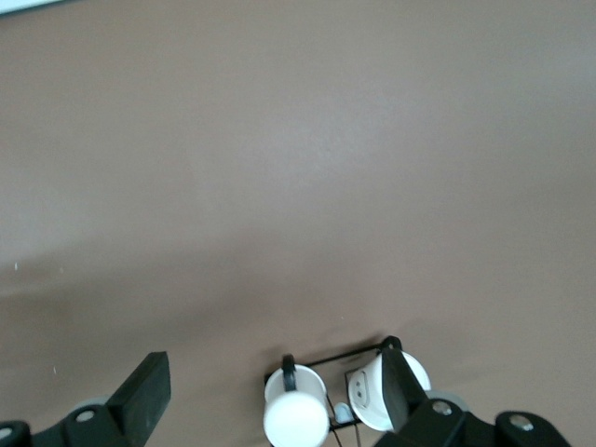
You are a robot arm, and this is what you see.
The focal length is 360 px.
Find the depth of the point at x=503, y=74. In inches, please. 23.2 in
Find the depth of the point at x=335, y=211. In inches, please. 23.7 in
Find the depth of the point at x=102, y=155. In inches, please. 22.5 in
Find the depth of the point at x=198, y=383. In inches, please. 24.5 in
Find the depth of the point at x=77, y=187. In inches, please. 22.6 in
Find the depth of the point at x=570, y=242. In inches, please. 24.8 in
